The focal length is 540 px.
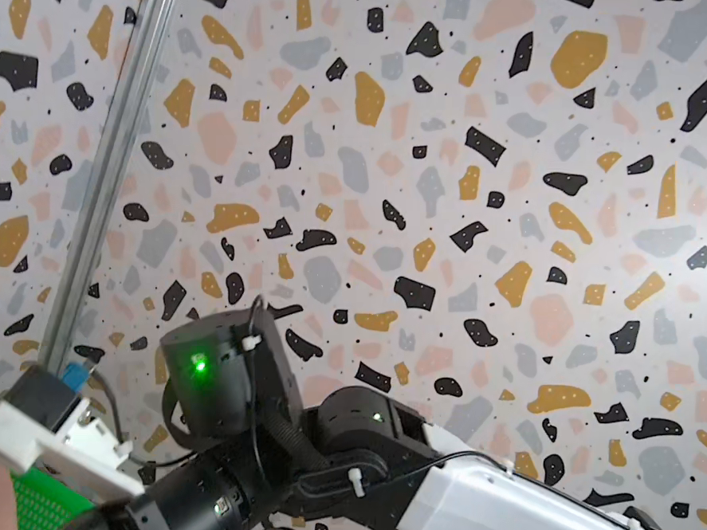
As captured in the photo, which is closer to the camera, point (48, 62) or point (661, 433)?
point (48, 62)

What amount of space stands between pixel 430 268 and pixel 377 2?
0.30 metres

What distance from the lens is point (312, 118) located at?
0.72 meters

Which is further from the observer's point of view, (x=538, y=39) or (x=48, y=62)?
(x=538, y=39)

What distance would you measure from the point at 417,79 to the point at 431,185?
0.12m

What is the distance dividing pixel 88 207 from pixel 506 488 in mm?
652

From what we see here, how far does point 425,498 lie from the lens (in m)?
0.31

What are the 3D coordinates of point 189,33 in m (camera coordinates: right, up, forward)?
(-0.215, 0.272, 0.727)

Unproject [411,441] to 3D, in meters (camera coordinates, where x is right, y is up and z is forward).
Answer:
(0.034, -0.101, 0.317)

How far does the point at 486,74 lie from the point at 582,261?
23.9 centimetres

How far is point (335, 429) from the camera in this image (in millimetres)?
313

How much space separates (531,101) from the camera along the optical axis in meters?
0.69

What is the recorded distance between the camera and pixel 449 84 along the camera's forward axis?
27.40 inches

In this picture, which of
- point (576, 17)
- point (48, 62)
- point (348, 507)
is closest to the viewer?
point (348, 507)

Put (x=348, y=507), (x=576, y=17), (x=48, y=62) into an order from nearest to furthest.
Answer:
(x=348, y=507), (x=48, y=62), (x=576, y=17)

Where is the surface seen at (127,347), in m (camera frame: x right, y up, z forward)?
(-0.345, -0.118, 0.778)

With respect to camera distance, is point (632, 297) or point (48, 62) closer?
point (48, 62)

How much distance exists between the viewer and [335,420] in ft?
1.05

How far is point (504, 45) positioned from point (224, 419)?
555 mm

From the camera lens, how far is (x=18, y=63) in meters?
0.56

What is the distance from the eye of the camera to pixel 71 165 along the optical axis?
694mm

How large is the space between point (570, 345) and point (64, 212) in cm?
68.6

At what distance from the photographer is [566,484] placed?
2.344 ft
